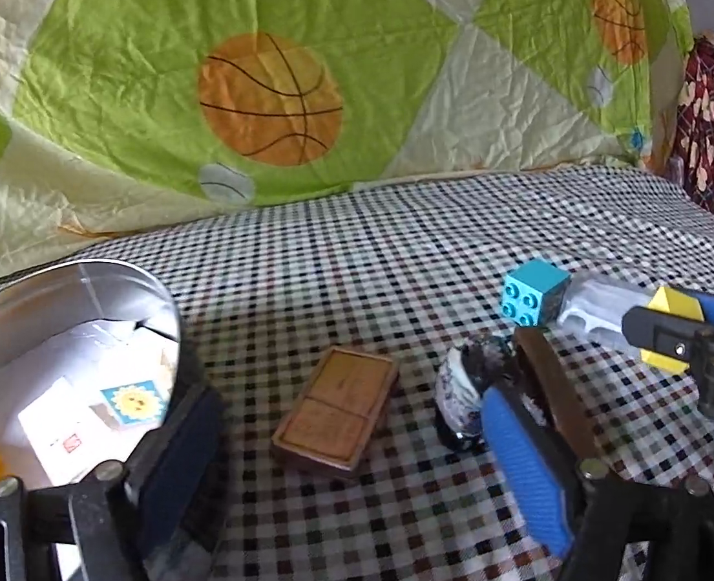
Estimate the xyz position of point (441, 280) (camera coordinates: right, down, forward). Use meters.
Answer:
(0.066, -0.008, 0.306)

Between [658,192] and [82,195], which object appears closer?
[82,195]

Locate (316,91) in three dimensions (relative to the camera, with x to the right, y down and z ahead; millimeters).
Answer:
(-43, -214, 387)

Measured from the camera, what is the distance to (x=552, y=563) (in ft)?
0.386

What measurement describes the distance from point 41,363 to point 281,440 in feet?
0.707

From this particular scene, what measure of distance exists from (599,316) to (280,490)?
0.214m

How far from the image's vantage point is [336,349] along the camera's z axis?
0.220 metres

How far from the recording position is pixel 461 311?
0.886 feet

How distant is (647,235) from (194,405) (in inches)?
17.92

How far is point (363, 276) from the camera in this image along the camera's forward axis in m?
0.319

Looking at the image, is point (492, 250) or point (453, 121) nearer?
point (492, 250)

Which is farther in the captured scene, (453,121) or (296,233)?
(453,121)

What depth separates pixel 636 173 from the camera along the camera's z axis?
479mm

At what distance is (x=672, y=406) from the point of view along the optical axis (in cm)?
17.0

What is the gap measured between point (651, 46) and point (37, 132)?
917 millimetres

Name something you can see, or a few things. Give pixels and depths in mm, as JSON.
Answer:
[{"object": "round tin", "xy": [50, 305], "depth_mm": 239}]

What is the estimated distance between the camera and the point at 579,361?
21.5cm

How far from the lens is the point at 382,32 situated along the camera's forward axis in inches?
14.47
